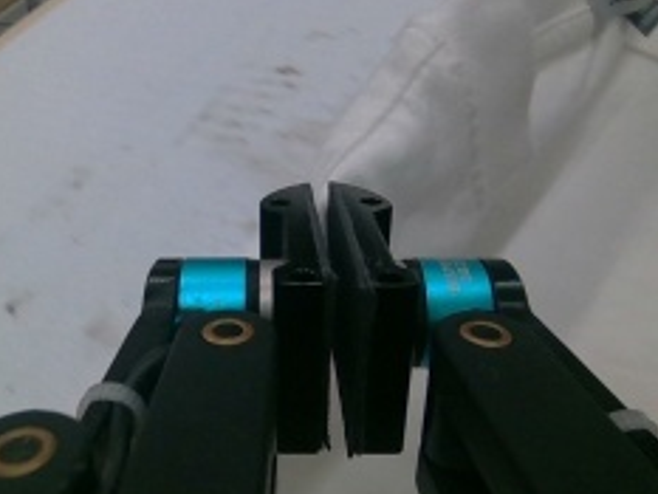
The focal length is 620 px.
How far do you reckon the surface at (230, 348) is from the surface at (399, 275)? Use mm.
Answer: 28 mm
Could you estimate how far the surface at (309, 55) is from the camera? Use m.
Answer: 0.328 m
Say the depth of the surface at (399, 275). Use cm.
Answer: 8.7 cm
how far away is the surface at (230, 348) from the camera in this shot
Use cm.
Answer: 7.1 cm
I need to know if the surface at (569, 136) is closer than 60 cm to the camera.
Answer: Yes
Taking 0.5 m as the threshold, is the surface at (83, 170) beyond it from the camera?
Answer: No
